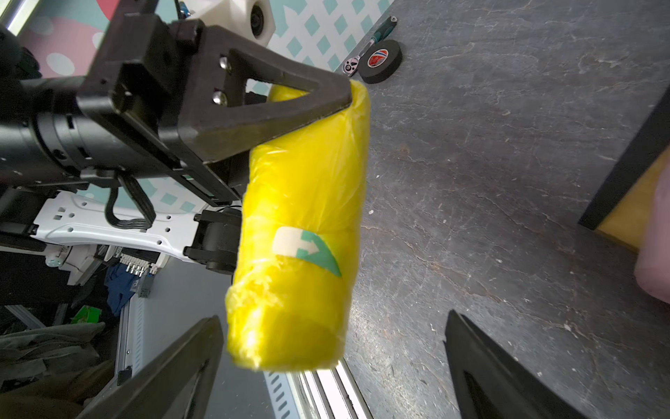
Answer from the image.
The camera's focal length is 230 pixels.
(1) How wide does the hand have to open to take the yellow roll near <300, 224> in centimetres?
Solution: 5.5
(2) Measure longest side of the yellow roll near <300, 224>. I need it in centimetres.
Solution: 10.1
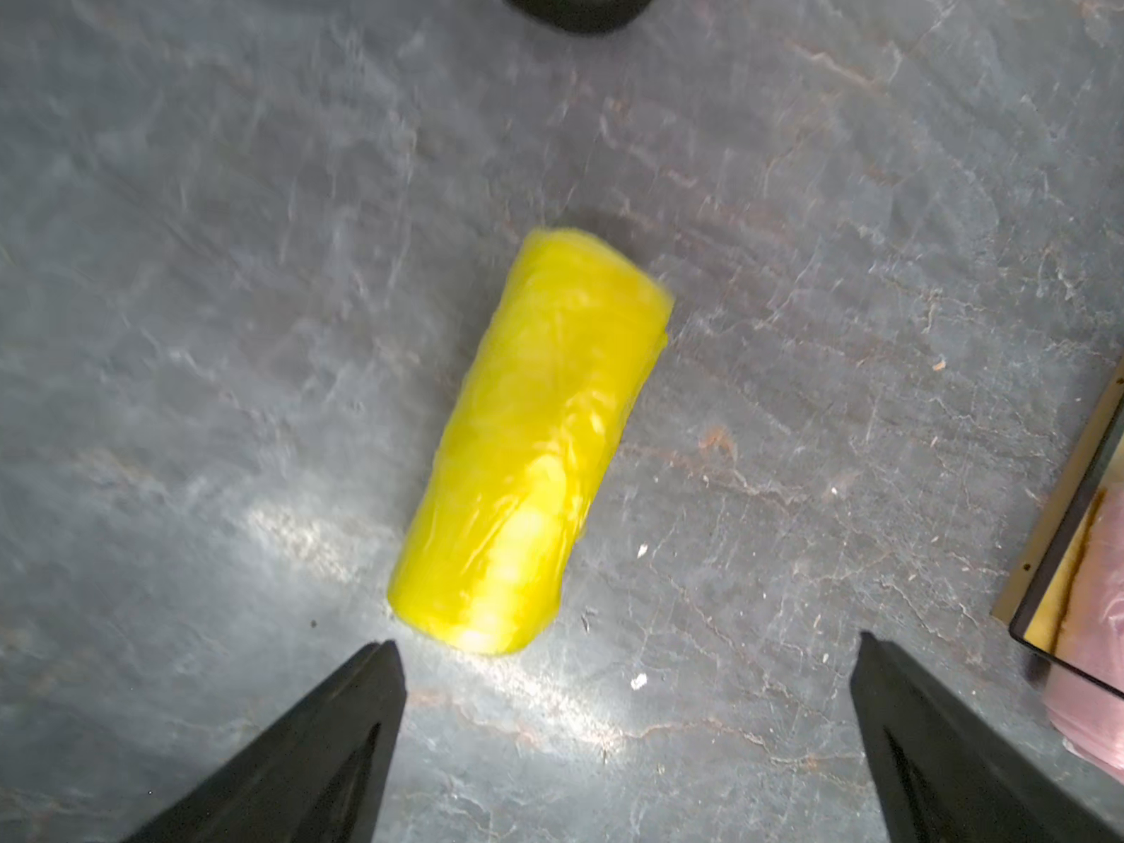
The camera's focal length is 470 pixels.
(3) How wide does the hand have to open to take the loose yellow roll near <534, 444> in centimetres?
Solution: 5.5
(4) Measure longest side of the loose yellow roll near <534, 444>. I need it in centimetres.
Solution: 13.3
